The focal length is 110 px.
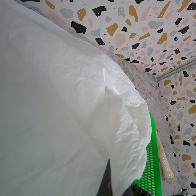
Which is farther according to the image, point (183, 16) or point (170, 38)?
point (170, 38)

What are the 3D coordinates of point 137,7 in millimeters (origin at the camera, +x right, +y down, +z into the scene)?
(140, -293, 373)

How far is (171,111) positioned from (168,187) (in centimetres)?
44.7

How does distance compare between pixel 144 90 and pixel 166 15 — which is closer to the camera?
pixel 166 15

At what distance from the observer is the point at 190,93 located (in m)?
0.642

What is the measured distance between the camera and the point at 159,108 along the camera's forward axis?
2.178 feet

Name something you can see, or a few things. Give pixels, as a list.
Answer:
- bag (46, 101)

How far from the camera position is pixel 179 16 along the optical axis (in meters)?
0.397

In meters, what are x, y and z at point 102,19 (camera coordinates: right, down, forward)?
(0.022, -0.266, 0.415)

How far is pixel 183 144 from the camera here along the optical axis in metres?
0.637

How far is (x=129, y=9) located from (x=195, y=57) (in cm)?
56.0

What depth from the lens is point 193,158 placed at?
1.925 ft

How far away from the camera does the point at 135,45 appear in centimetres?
52.6

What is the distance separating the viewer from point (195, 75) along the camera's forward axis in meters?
0.624

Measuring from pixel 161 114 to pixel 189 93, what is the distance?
0.239 m

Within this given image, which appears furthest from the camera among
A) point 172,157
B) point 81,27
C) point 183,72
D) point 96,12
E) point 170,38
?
point 183,72

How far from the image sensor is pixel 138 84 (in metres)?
0.590

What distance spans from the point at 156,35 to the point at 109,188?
0.585 m
